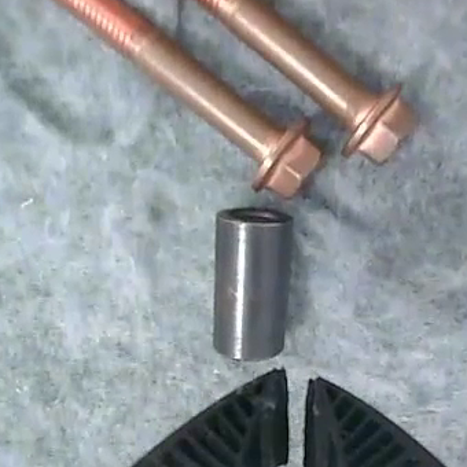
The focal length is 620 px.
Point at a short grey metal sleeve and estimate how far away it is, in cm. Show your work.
Location: (254, 236)
Edge pixels: (251, 360), (254, 208)
Apparent size = √((254 - 251)² + (360 - 208)²) = 152 px
Physical size ≈ 3.7 cm
Depth = focal length × physical size / apparent size = 620 × 3.7 / 152 = 15.1 cm
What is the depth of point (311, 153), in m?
0.142
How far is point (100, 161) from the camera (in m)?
0.157
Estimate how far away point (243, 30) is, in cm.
13.9
